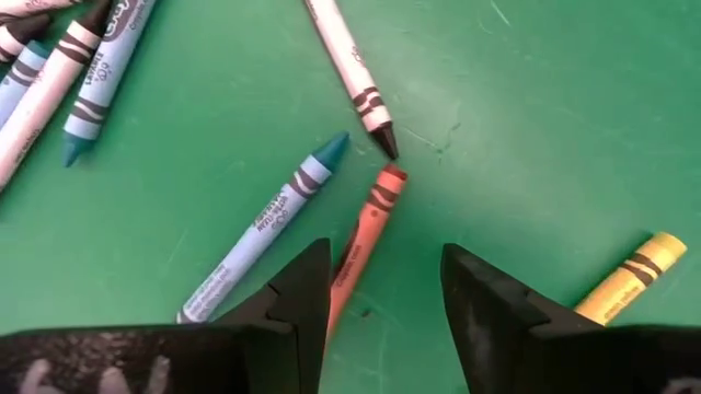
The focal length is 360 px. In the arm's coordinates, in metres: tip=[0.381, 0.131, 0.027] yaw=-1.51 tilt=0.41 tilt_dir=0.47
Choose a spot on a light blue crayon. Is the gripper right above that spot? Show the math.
Light blue crayon: pixel (268, 223)
Going straight down, the gripper lands at: (391, 253)
Offset right in the picture ≈ -0.038 m
Offset up in the picture ≈ 0.010 m
Picture right, in the arm's axes = (cos(yaw), sin(yaw)) = (cos(-1.51), sin(-1.51)) = (0.061, -0.998)
Picture up, in the arm's axes = (-sin(yaw), cos(yaw)) = (0.998, 0.061)
Move = offset right * picture right + offset up * picture up = -0.038 * (0.061, -0.998) + 0.010 * (0.998, 0.061) = (0.008, 0.039) m
Target = tip + move = (0.381, 0.131) + (0.008, 0.039) = (0.389, 0.170) m
Distance to move = sqrt(0.008^2 + 0.039^2) = 0.040 m
Lined up (within 0.02 m)? 0.040 >= 0.02, so no
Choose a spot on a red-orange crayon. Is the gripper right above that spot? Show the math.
Red-orange crayon: pixel (371, 220)
Going straight down, the gripper lands at: (391, 253)
Offset right in the picture ≈ -0.005 m
Offset up in the picture ≈ 0.011 m
Picture right, in the arm's axes = (cos(yaw), sin(yaw)) = (cos(-1.51), sin(-1.51)) = (0.061, -0.998)
Picture up, in the arm's axes = (-sin(yaw), cos(yaw)) = (0.998, 0.061)
Move = offset right * picture right + offset up * picture up = -0.005 * (0.061, -0.998) + 0.011 * (0.998, 0.061) = (0.011, 0.006) m
Target = tip + move = (0.381, 0.131) + (0.011, 0.006) = (0.392, 0.137) m
Distance to move = sqrt(0.011^2 + 0.006^2) = 0.013 m
Lined up (within 0.02 m)? 0.013 < 0.02, so yes
